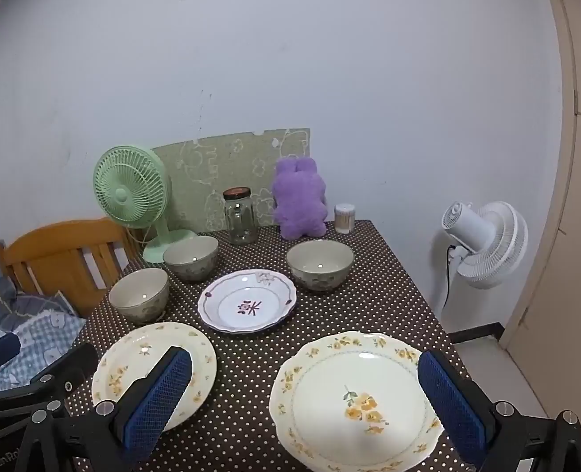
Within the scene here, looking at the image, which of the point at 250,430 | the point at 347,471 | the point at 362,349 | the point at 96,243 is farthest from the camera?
the point at 96,243

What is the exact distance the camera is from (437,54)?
0.60m

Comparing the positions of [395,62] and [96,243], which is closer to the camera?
[395,62]

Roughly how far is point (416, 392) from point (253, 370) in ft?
0.73

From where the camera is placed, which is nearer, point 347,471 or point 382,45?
point 347,471

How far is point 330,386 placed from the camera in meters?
0.30

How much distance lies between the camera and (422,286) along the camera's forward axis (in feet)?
3.08

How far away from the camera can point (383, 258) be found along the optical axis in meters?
0.59

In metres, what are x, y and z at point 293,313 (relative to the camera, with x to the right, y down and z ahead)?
(0.004, 0.131, 0.450)

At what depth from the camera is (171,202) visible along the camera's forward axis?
0.76 metres

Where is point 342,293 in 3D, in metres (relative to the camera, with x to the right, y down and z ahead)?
(0.097, 0.105, 0.490)

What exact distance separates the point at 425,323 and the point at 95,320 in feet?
2.10

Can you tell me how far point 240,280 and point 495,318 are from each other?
1327 mm

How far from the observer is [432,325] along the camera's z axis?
1.282 ft

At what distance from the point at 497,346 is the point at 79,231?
6.370ft

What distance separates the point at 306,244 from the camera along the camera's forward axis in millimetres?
535

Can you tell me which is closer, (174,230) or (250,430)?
(250,430)

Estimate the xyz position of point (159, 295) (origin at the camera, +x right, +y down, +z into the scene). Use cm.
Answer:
(-22.1, 9.5, 41.3)

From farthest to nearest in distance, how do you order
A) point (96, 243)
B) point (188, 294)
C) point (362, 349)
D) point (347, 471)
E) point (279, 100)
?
point (96, 243) → point (279, 100) → point (188, 294) → point (362, 349) → point (347, 471)

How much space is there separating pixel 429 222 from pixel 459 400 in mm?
872

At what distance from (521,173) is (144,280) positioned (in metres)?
1.24

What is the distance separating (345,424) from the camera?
0.25m

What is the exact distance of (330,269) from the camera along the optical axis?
0.52 metres
